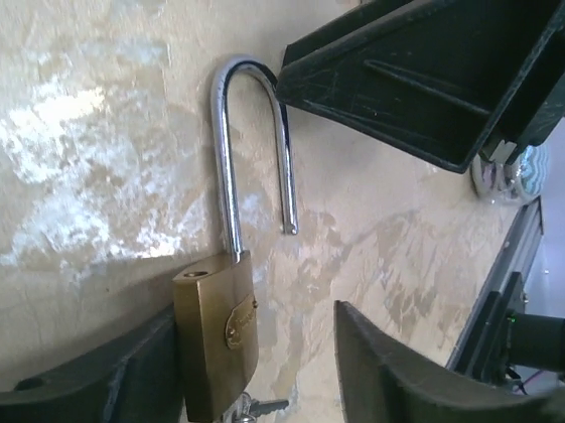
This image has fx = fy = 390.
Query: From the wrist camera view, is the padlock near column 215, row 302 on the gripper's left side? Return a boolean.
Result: true
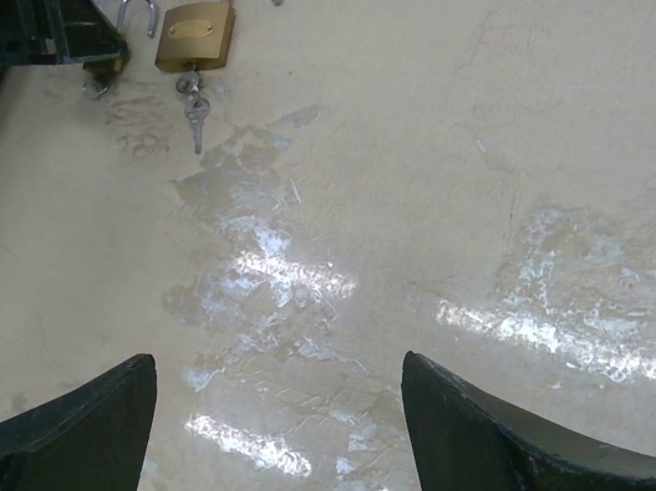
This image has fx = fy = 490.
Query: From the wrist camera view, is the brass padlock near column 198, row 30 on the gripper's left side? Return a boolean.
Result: true
